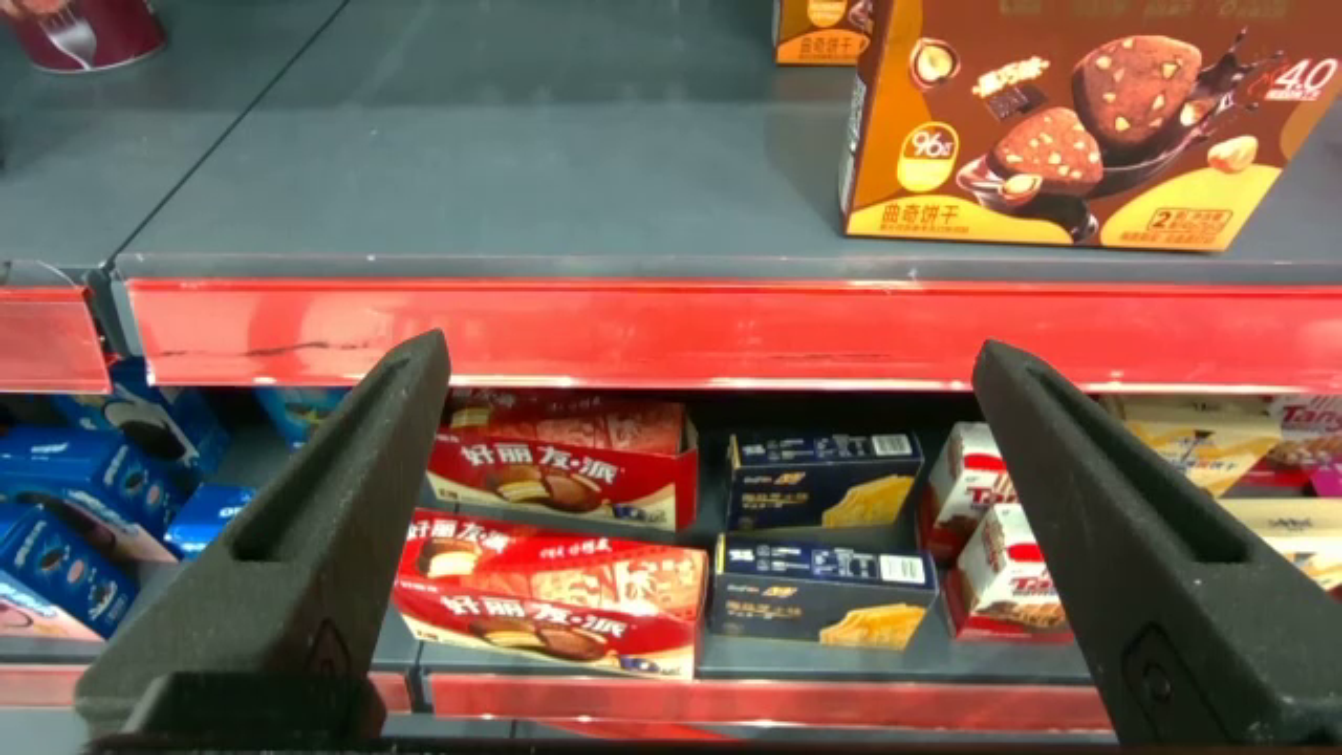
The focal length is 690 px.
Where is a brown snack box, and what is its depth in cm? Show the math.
Position in the image: (1070, 122)
Endpoints: (850, 125), (1311, 125)
Size in the image = 1311 − 850 = 461 px
True size ≈ 14.2 cm
Depth = focal length × true size ÷ size in the image = 690 × 14.2 ÷ 461 = 21.3 cm
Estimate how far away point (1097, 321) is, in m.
0.247
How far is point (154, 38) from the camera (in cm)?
38.8
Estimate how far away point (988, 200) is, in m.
0.238
